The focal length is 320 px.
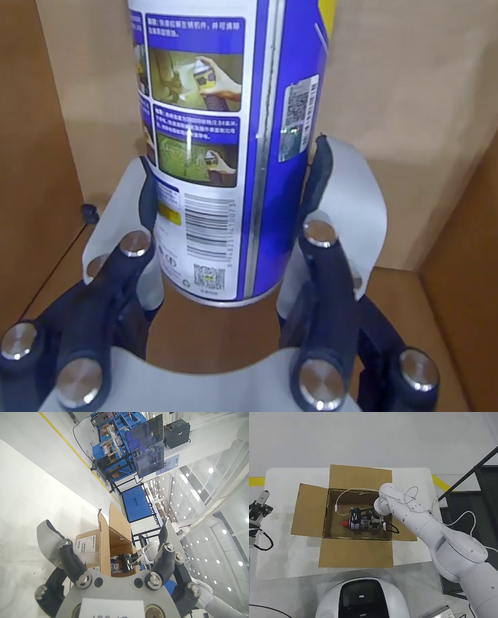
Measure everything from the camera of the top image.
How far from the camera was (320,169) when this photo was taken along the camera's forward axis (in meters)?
0.10

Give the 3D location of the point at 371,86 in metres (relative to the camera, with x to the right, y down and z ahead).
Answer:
(0.055, -0.053, 0.143)

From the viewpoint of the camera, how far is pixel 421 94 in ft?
0.47

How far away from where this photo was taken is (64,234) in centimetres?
19.1

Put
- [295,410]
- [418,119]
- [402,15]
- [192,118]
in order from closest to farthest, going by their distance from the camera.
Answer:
[295,410], [192,118], [402,15], [418,119]

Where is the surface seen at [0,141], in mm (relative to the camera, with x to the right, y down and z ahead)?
(-116, -28, 132)

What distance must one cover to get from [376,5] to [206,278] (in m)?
0.12

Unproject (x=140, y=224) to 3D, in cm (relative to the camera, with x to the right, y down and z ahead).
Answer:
(-3.1, 0.6, 8.7)

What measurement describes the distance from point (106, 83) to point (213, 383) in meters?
0.15

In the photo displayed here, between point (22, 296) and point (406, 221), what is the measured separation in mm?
217

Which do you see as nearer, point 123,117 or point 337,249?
point 337,249

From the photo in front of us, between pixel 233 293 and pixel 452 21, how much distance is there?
13.6 cm

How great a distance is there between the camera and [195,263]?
0.354 ft

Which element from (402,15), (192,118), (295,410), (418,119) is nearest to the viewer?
(295,410)

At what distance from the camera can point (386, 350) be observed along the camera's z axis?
0.08 metres

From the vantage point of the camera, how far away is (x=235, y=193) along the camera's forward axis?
0.09m

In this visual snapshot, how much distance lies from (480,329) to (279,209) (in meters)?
0.13

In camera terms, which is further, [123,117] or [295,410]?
[123,117]

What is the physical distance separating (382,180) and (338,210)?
9.9 cm

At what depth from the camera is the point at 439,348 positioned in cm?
18.1

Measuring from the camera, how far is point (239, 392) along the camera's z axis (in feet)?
0.20

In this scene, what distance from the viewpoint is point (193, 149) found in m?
0.09
